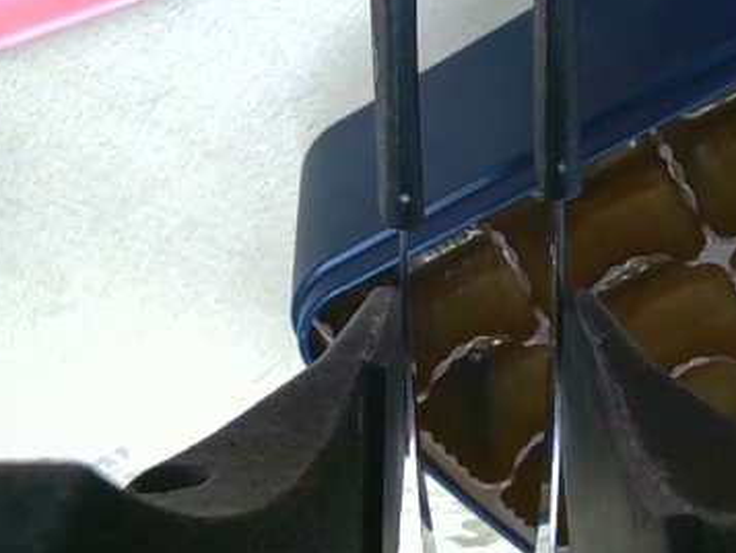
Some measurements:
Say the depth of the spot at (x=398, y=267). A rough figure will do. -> ~0.19 m
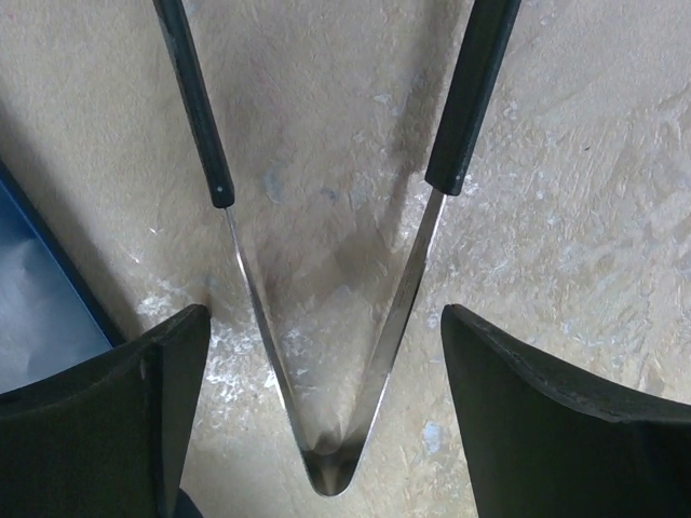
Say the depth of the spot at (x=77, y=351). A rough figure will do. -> ~0.15 m
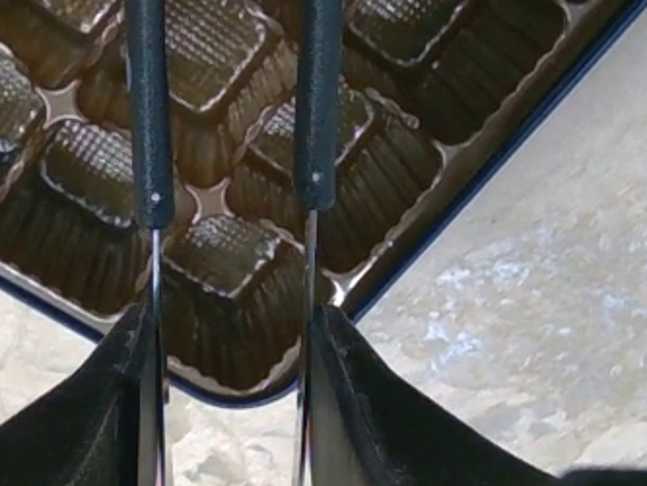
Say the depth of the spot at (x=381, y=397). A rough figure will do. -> ~0.10 m
